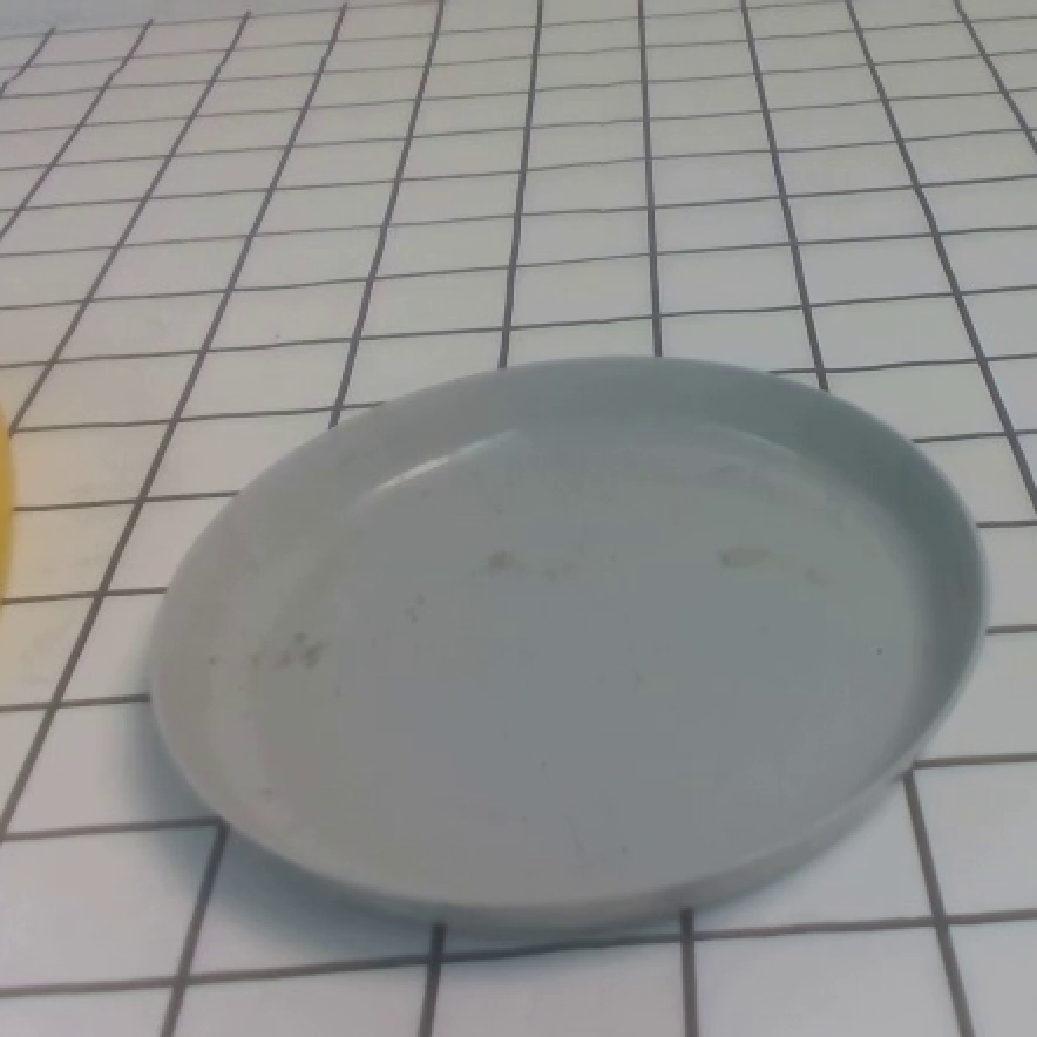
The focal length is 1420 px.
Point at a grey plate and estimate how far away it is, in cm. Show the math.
Pixel: (270, 775)
Edges: (165, 744), (982, 547)
Span in the image = sqrt((982 - 165)**2 + (744 - 547)**2) = 840 px
Actual span ~ 18.5 cm
Distance = focal length * actual span / span in the image = 1420 * 18.5 / 840 = 31.3 cm
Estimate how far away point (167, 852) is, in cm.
29.3
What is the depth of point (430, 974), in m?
0.266
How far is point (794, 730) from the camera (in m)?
0.308
